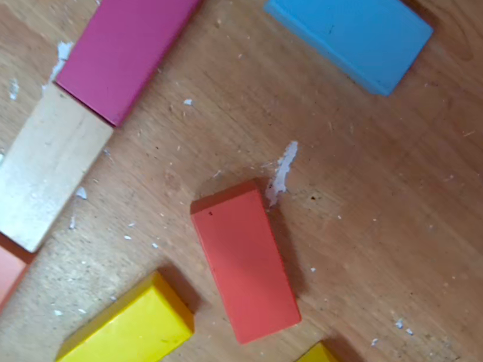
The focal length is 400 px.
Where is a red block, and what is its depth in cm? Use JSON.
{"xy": [230, 218], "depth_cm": 16.3}
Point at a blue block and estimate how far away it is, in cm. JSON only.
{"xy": [332, 3], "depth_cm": 14.9}
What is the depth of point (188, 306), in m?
0.187
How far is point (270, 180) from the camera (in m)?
0.176
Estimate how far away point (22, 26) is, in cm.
16.0
